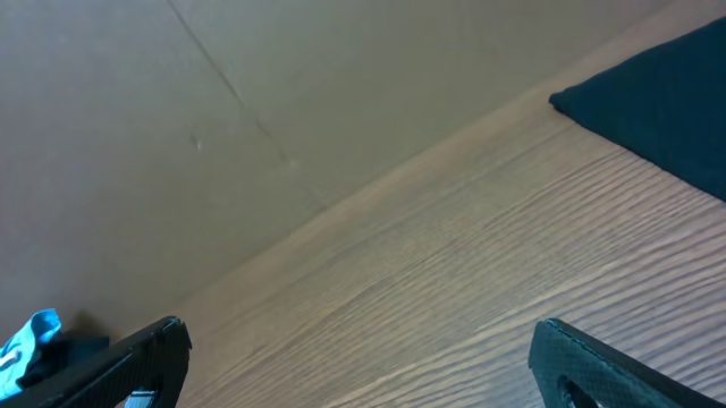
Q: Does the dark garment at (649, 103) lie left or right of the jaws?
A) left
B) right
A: B) right
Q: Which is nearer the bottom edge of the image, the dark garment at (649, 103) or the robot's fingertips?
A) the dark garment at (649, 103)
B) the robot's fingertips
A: B) the robot's fingertips
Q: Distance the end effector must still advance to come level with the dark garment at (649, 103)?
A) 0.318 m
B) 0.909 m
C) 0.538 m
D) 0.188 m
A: A) 0.318 m
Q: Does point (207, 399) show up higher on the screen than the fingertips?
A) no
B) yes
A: A) no
